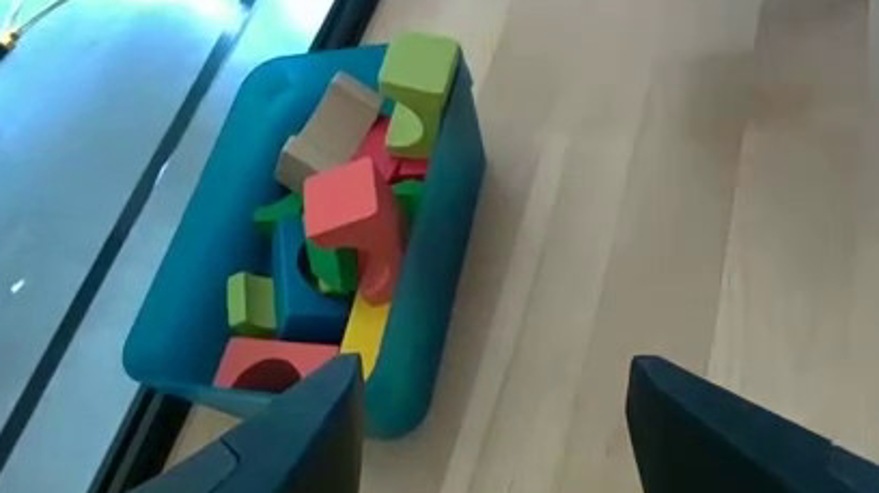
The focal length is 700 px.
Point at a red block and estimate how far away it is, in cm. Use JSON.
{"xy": [350, 199], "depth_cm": 26.4}
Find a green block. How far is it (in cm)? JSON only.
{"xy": [248, 287], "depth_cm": 34.3}
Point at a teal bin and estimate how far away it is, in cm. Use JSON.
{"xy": [177, 339], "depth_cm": 32.2}
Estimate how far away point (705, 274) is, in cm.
29.5
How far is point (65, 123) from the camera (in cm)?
226.0
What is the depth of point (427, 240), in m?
0.297
